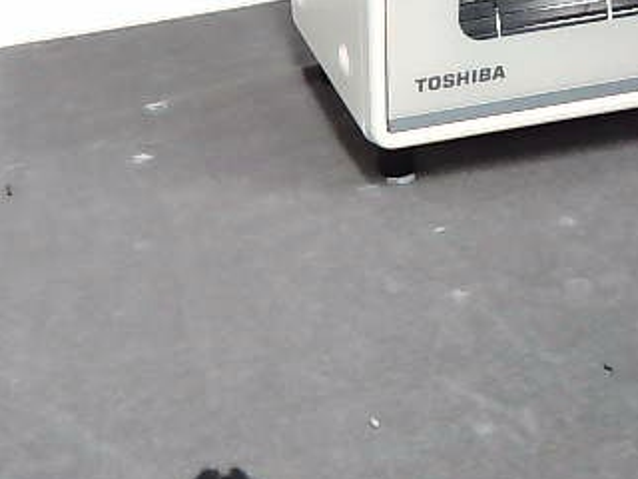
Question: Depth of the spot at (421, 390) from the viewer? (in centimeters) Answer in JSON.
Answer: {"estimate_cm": 31.9}

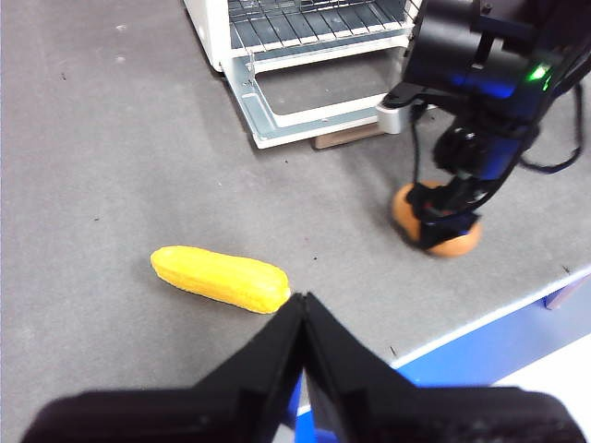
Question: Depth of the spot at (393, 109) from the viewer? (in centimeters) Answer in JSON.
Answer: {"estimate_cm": 34.2}

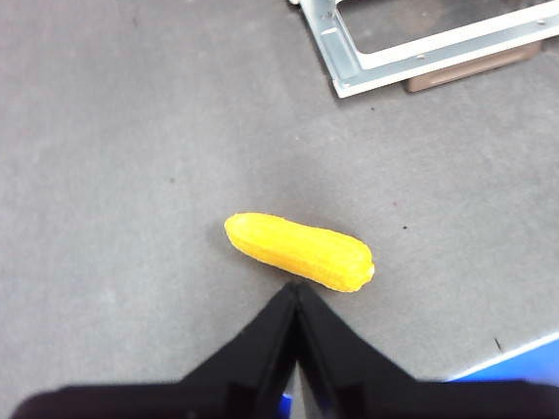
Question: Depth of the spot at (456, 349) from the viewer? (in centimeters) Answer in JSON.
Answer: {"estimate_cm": 34.1}

